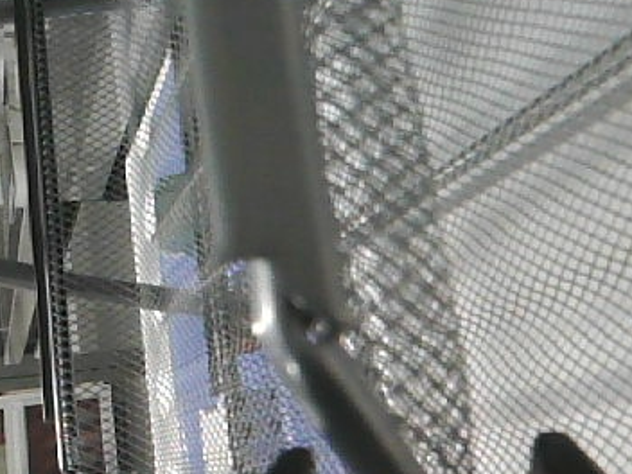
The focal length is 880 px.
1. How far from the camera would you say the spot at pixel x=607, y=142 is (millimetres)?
approximately 212 mm
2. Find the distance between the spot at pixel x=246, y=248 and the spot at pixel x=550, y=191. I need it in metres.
approximately 0.172 m
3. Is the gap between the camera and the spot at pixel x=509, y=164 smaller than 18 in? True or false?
true
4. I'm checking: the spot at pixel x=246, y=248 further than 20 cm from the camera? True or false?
false
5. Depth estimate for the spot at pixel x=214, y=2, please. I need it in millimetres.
approximately 86 mm
